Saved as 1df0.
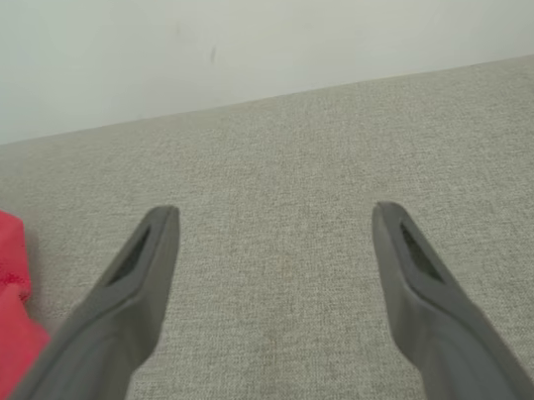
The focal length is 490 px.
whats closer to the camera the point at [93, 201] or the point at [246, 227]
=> point at [246, 227]
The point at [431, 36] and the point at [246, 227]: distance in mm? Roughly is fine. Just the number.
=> 422
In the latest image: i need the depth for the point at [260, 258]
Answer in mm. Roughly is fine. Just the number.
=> 243
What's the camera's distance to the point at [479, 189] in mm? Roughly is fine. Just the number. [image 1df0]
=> 250
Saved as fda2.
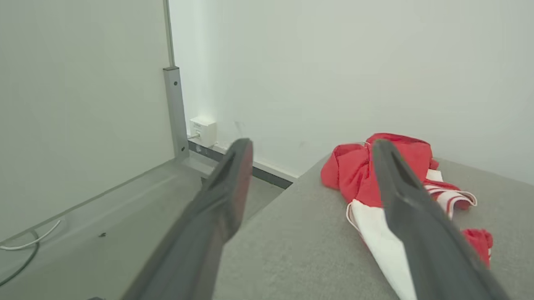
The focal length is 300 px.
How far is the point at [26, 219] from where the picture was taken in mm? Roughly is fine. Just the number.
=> 692
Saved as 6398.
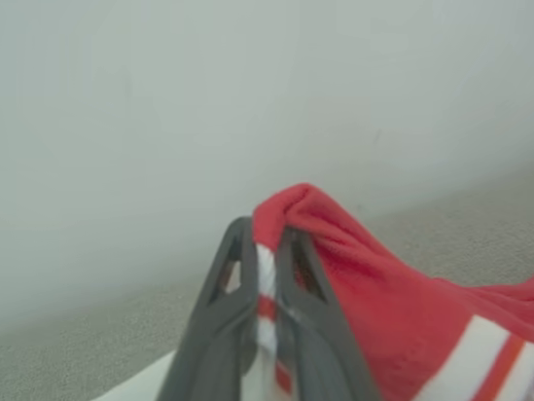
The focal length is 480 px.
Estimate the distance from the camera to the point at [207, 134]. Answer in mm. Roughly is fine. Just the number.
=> 513
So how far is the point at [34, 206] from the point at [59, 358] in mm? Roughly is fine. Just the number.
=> 213
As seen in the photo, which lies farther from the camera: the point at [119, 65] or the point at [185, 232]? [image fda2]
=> point at [119, 65]
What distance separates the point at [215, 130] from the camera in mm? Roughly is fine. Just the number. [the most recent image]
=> 514
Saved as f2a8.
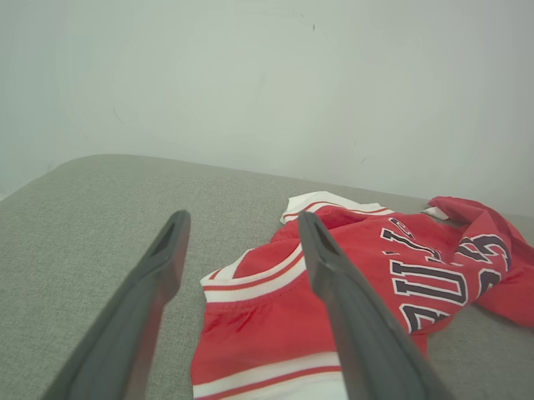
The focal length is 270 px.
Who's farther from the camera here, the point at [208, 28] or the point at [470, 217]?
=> point at [208, 28]
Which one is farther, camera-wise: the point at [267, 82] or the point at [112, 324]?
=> point at [267, 82]
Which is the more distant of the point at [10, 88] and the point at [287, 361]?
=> point at [10, 88]
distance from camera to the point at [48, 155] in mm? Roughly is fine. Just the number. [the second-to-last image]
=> 471
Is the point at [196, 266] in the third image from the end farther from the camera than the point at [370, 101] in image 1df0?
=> No
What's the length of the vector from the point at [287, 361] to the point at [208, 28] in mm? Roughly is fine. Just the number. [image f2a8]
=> 586
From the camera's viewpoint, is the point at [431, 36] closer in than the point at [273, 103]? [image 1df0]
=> No
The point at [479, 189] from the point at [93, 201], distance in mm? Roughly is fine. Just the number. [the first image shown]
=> 239
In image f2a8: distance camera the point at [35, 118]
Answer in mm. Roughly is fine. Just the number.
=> 579
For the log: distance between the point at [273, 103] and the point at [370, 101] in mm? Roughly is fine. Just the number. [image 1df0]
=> 89
